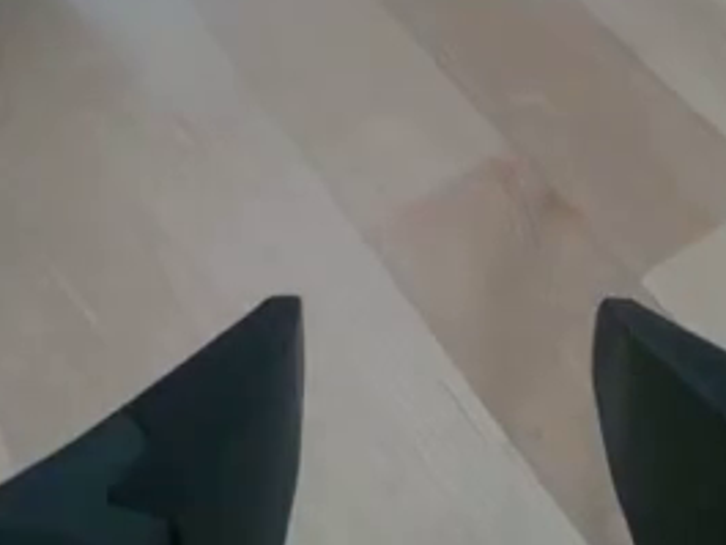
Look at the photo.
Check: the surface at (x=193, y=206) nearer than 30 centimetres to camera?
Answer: Yes.
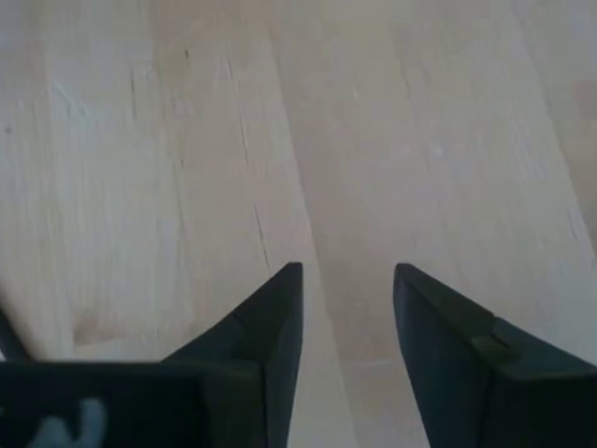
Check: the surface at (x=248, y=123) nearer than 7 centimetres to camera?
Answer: No.
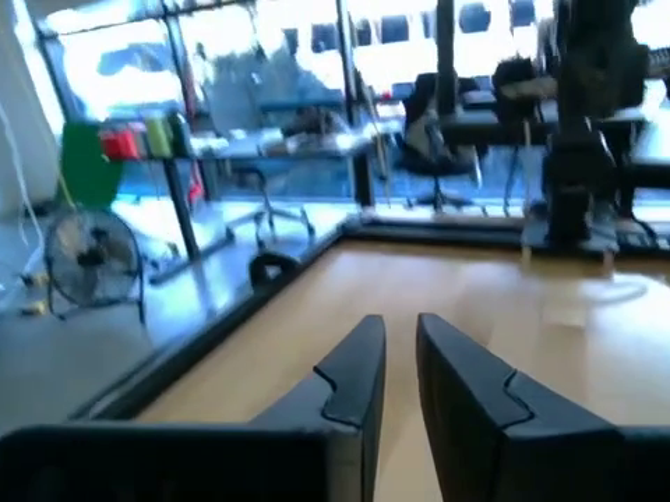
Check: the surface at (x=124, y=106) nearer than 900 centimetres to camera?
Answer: Yes.
